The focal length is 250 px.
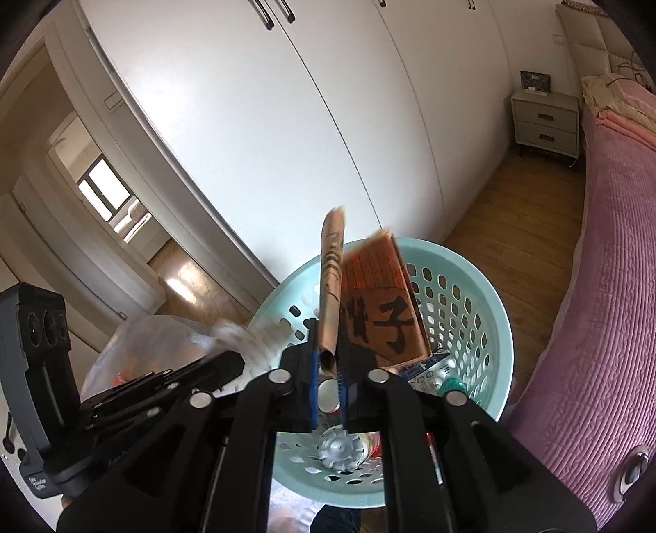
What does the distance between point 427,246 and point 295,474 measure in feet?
0.779

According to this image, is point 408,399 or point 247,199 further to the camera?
point 247,199

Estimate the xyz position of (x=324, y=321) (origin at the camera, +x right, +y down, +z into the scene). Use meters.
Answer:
(-0.002, 0.024, 0.106)

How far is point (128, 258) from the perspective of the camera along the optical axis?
188.3cm

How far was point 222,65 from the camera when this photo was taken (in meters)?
0.338

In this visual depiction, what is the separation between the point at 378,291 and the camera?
0.440 ft

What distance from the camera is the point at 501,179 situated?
116.7 centimetres

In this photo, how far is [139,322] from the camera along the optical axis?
35.7 cm

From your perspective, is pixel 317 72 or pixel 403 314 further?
pixel 317 72

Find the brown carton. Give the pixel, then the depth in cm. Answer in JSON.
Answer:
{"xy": [381, 316], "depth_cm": 12.5}

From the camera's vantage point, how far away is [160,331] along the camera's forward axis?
0.310m

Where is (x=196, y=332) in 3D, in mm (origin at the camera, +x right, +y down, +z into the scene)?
(-190, 96, 319)

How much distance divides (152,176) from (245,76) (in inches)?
25.68

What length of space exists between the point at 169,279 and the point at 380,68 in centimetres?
272.2

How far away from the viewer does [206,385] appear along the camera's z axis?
123 mm

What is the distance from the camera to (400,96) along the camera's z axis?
24.66 inches

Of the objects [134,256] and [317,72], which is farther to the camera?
[134,256]

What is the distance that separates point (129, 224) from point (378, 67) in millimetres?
4442
